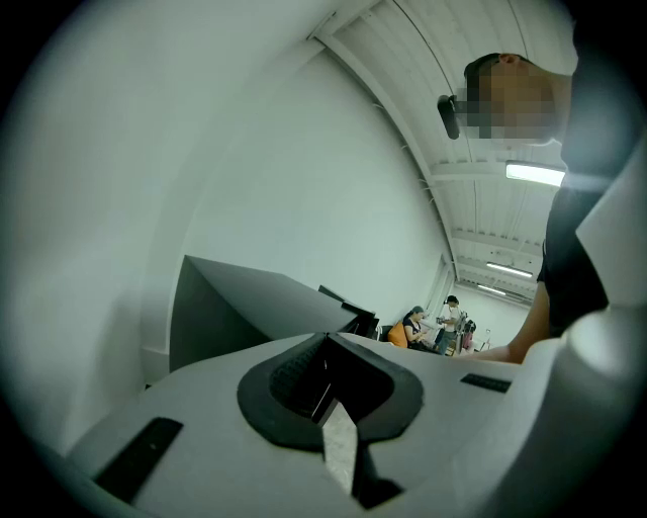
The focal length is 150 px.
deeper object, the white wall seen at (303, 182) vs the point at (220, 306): The white wall seen at (303, 182)
